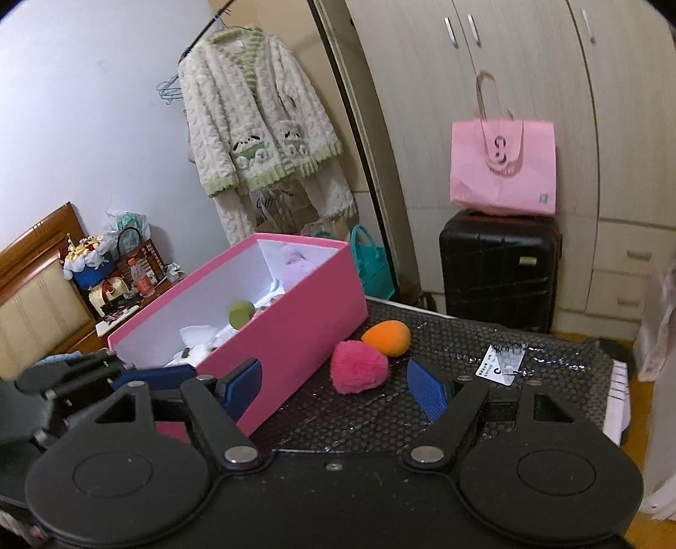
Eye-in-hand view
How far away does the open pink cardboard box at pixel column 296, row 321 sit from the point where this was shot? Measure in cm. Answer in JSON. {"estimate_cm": 31.8}
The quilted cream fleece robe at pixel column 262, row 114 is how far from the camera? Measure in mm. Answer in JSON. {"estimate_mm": 987}
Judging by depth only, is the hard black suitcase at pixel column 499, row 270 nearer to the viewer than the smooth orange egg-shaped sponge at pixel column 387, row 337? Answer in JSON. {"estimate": false}
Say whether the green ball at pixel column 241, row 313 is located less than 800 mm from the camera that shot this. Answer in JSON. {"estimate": true}
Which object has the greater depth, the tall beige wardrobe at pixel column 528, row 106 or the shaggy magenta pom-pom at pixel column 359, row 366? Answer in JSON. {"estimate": "tall beige wardrobe"}
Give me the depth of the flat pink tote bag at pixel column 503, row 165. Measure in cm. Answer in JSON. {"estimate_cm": 70.8}
